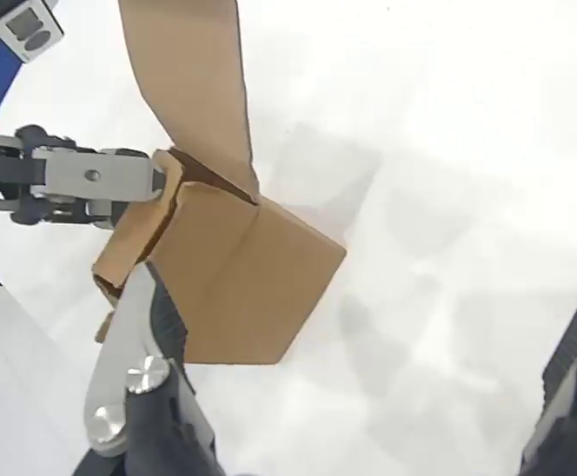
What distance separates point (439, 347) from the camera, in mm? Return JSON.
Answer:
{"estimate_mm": 194}
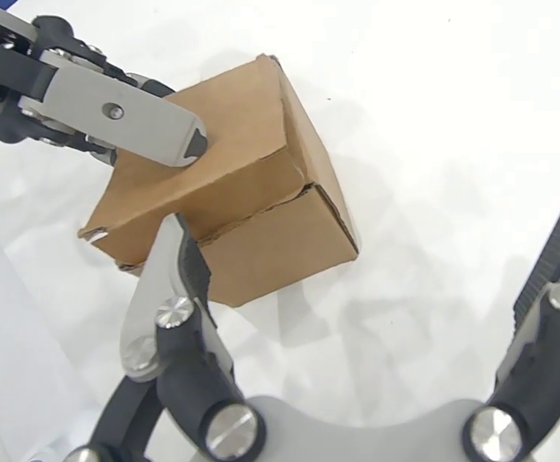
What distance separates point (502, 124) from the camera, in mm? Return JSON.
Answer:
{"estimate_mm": 186}
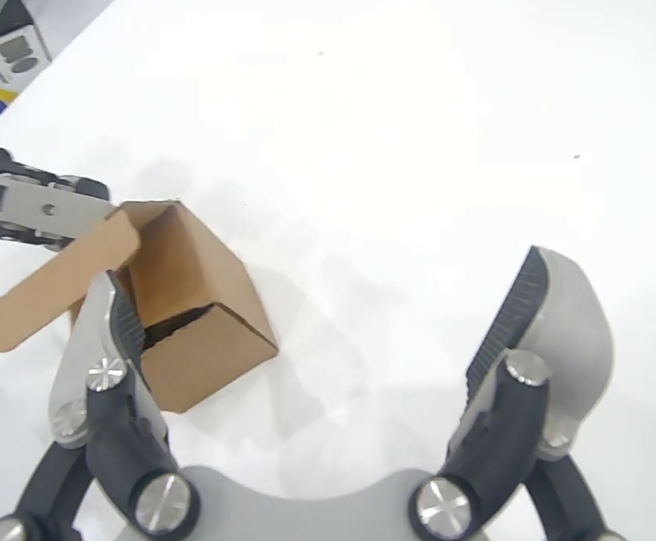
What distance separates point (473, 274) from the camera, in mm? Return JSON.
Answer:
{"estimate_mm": 231}
